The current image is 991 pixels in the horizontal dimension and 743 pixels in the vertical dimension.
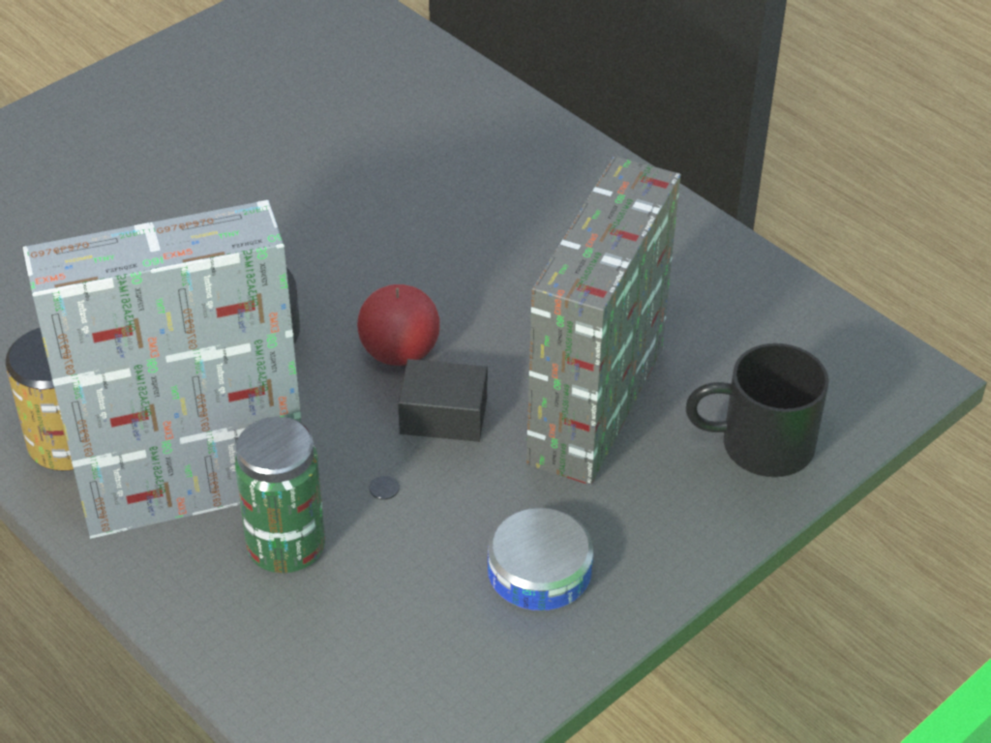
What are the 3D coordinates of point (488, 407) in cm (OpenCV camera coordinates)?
(-0.6, 3.2, 163.0)

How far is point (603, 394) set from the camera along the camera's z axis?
150.5 cm

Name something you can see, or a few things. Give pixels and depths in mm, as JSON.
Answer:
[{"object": "box", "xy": [165, 357], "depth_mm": 1405}, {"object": "coin", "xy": [384, 488], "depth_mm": 1560}]

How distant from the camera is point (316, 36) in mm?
2017

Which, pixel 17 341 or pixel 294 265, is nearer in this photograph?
pixel 17 341

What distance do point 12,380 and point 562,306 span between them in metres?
0.459

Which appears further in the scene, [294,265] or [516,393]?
[294,265]

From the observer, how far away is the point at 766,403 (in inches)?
63.87

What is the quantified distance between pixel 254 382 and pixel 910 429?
58.1 cm

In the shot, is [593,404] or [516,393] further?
[516,393]

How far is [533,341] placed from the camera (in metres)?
1.474

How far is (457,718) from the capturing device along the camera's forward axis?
140.3cm

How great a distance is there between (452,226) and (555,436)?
336mm

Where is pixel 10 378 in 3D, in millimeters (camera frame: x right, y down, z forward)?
(-399, 6, 1511)

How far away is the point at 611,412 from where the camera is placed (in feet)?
5.100

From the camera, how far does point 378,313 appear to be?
162.1 cm

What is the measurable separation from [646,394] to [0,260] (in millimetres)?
633

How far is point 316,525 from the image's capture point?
1476mm
